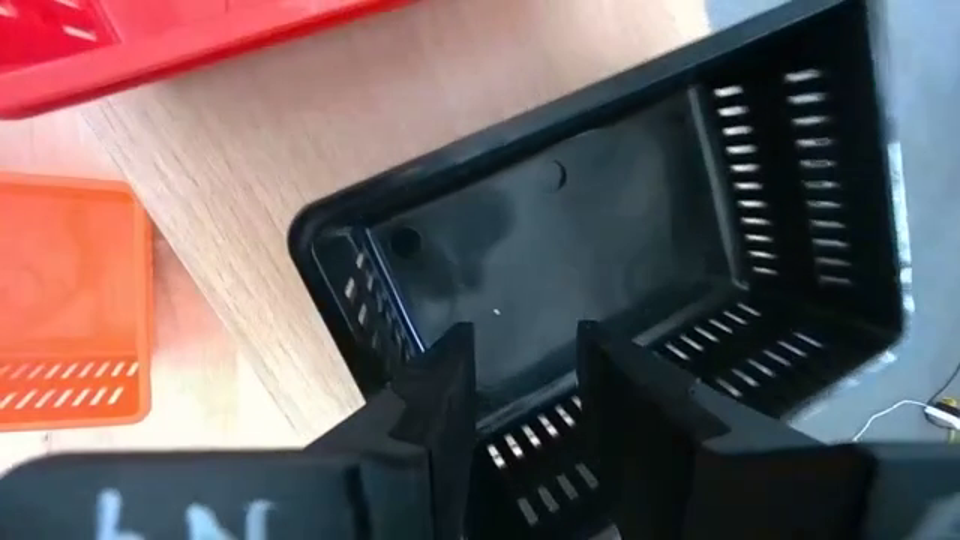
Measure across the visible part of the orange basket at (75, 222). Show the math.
Real size ≈ 12.1 cm
Edge pixels: (75, 179), (75, 426)
Size in the image = 426 - 179 = 247 px
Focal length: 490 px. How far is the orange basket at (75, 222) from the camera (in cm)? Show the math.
Distance from the camera = focal length × real size / size in the image = 490 × 12.1 / 247 = 24.0 cm
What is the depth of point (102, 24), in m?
0.114
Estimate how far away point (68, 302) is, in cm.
25.1
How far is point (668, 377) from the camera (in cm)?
8.0
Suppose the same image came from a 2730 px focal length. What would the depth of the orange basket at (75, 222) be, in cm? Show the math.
Distance from the camera = focal length × real size / size in the image = 2730 × 12.1 / 247 = 133.7 cm
